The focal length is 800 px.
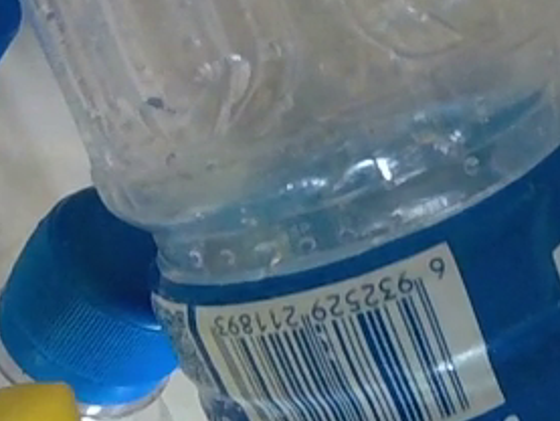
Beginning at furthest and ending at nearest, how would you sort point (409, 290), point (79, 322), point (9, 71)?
1. point (9, 71)
2. point (79, 322)
3. point (409, 290)

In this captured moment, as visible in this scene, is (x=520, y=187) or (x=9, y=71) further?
(x=9, y=71)

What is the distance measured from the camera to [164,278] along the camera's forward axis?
0.095 m

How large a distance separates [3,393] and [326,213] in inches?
1.63

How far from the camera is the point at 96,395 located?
12.5 centimetres

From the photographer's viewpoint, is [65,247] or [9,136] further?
[9,136]

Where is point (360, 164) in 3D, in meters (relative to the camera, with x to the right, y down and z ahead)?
(0.008, -0.005, 0.082)

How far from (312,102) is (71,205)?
53mm

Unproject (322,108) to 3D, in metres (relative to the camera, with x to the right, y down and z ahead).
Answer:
(0.005, -0.011, 0.085)

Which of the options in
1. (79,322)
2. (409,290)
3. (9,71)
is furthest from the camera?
(9,71)

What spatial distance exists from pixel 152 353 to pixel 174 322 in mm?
30

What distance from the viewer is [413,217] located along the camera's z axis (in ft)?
0.258

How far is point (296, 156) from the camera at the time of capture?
3.35 inches

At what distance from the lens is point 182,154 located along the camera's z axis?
3.59 inches

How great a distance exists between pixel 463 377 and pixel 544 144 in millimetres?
25

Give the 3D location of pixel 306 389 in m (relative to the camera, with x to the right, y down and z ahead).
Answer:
(0.003, 0.018, 0.083)

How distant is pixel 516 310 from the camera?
0.258 feet

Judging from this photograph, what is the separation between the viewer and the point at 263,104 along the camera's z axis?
8.7 centimetres

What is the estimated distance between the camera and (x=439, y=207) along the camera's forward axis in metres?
0.078

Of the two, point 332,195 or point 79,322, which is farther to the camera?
point 79,322

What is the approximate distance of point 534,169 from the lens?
0.261ft
